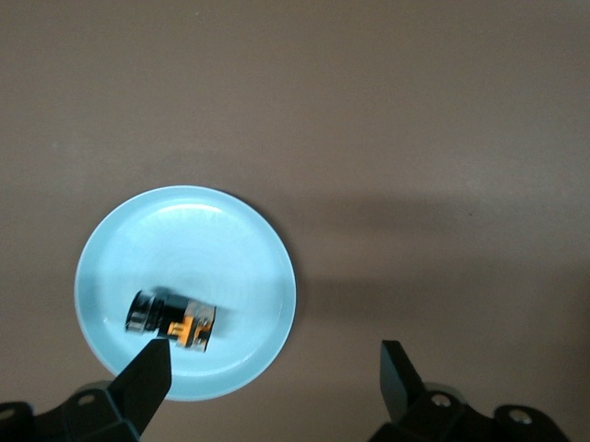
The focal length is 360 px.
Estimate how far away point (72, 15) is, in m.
0.30
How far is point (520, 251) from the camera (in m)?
0.33
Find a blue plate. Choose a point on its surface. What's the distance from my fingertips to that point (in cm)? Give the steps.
Where the fingertips would meet: pixel (275, 359), depth ≈ 16.4 cm
Blue plate: pixel (189, 239), depth ≈ 31.2 cm
Forward = object depth - fingertip depth = 31.2 - 16.4 = 14.8 cm
Right of the fingertips ≈ -8.4 cm
Down from the fingertips ≈ -4.9 cm
Distance = √(forward² + right² + down²) = √(14.8² + (-8.4)² + (-4.9)²) = 17.7 cm
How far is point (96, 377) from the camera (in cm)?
32.5
